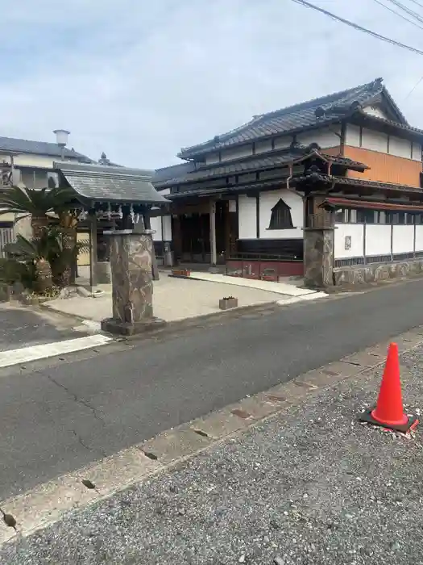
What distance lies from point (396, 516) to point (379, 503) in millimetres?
150

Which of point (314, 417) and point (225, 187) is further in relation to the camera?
point (225, 187)

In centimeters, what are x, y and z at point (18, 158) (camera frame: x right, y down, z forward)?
(-1393, -891, 3052)

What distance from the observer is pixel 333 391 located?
4.93 meters

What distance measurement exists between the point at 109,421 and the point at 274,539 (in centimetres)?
219

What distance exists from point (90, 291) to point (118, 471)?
9795 millimetres

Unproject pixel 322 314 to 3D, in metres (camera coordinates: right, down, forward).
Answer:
(2.57, 0.74, 9.80)

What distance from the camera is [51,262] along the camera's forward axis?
12078mm

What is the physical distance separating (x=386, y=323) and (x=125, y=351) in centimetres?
532

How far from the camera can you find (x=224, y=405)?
15.1ft

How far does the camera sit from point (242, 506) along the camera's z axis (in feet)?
9.16

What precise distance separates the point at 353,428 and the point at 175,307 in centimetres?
703

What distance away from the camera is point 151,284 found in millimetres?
8164

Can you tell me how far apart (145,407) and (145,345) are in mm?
2698

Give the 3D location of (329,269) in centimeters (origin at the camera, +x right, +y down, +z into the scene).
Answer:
(397, -42, 1419)

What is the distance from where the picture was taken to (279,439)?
12.3 ft

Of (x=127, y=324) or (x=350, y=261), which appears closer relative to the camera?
(x=127, y=324)

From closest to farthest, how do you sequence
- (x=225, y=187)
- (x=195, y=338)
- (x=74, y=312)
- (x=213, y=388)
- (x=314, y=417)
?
(x=314, y=417), (x=213, y=388), (x=195, y=338), (x=74, y=312), (x=225, y=187)

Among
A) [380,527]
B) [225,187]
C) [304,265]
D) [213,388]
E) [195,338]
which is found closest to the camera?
[380,527]

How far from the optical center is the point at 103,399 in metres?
4.73

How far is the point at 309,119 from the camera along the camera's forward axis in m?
18.4

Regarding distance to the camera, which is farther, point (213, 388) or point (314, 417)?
point (213, 388)

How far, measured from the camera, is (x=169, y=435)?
389 centimetres
